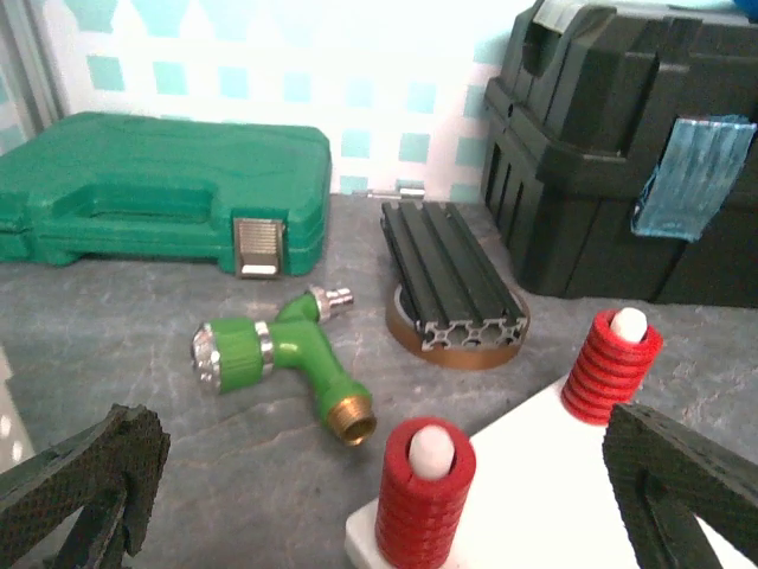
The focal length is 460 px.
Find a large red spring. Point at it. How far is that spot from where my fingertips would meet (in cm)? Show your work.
Where the fingertips would meet: at (389, 452), depth ≈ 9.5 cm
Large red spring: at (419, 510), depth ≈ 14.3 cm
Forward = object depth - fingertip depth = 14.3 - 9.5 = 4.8 cm
Right of the fingertips ≈ 1.0 cm
Down from the fingertips ≈ 3.5 cm
Total distance = √(forward² + right² + down²) = √(4.8² + 1.0² + 3.5²) = 6.0 cm
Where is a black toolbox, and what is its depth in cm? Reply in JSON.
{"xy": [598, 85], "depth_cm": 26.7}
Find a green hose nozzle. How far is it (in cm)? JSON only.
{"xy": [235, 350], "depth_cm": 23.3}
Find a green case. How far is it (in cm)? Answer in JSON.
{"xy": [232, 196], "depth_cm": 33.1}
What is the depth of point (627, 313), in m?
0.209
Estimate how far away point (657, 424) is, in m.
0.080
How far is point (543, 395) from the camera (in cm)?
24.4
